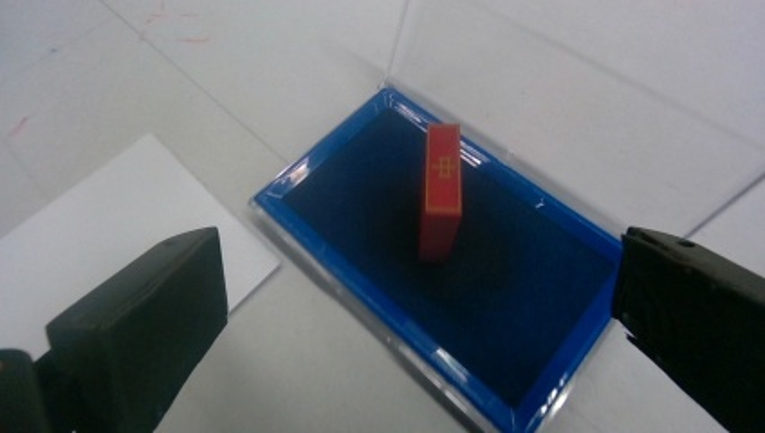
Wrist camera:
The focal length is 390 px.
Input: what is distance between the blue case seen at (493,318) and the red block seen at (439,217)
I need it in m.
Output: 0.05 m
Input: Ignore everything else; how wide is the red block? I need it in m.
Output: 0.01 m
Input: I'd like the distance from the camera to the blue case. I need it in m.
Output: 0.14 m
